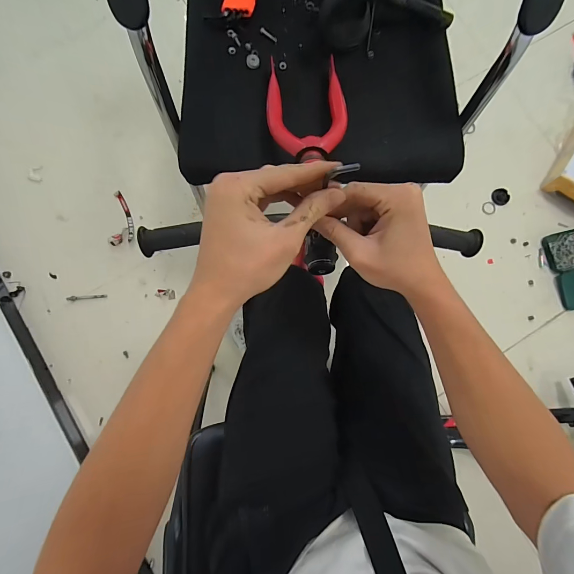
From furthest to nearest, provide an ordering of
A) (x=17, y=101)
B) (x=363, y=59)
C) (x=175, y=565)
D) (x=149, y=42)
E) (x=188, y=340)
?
(x=17, y=101) > (x=363, y=59) > (x=175, y=565) > (x=149, y=42) > (x=188, y=340)

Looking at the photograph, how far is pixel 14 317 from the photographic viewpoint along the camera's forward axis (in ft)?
2.871

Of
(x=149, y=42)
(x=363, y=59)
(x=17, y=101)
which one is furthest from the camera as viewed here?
(x=17, y=101)

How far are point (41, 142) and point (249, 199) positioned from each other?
3.443 feet

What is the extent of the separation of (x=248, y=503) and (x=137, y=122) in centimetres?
110.3

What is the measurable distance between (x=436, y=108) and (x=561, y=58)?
999 mm

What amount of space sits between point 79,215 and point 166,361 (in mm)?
944

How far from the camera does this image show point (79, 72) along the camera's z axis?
91.2 cm

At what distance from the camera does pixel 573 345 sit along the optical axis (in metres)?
0.947

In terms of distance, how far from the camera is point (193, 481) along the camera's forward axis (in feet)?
1.534

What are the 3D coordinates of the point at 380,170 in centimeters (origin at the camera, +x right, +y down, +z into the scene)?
(15.2, -18.9, 50.1)

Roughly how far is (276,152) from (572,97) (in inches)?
45.67

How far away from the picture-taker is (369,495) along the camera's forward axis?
1.137ft

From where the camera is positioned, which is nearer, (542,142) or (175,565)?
(175,565)

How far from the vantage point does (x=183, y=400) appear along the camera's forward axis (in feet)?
0.740

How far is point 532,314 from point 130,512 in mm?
1133

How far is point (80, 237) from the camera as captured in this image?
36.52 inches

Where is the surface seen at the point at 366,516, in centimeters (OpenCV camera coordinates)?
(8.7, 25.1, 33.5)

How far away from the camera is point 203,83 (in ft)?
1.703

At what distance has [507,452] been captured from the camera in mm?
259

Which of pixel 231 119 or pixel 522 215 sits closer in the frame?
pixel 231 119

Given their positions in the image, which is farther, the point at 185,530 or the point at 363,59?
the point at 363,59

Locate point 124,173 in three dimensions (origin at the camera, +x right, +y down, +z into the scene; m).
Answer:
(-0.504, -0.351, 0.950)
